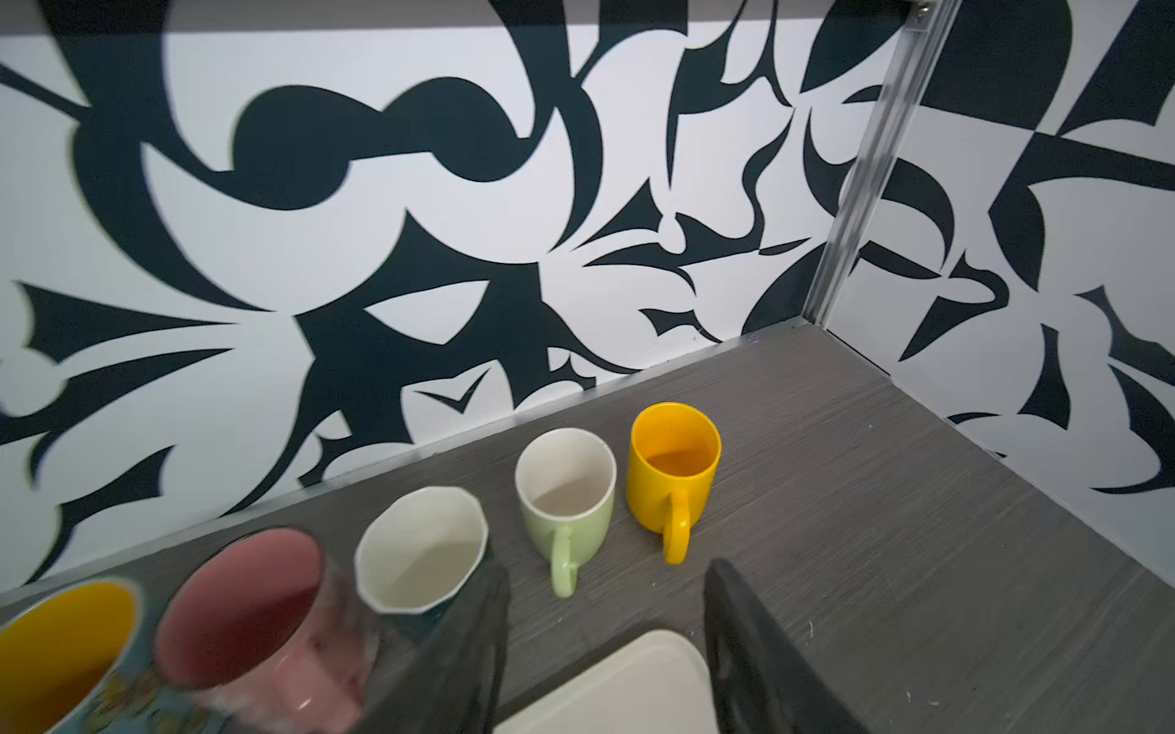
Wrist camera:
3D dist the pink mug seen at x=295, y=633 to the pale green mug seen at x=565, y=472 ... 20.4cm
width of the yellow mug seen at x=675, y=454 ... 7.2cm
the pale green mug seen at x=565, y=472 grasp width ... 7.0cm
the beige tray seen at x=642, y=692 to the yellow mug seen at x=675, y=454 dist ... 18.5cm
